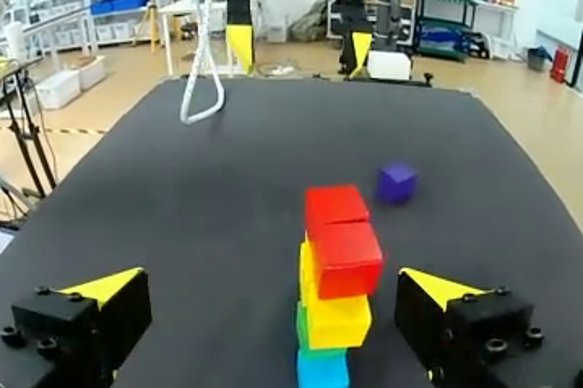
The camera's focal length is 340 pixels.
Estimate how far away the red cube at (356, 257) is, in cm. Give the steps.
Actual size ≈ 3.3 cm
Edges: (315, 264), (383, 254)
Apparent size = √((383 − 315)² + (264 − 254)²) = 69 px
Depth = focal length × actual size / apparent size = 340 × 3.3 / 69 = 16.3 cm
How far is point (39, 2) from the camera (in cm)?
274.7
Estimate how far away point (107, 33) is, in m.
4.176
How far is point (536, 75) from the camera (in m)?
3.282
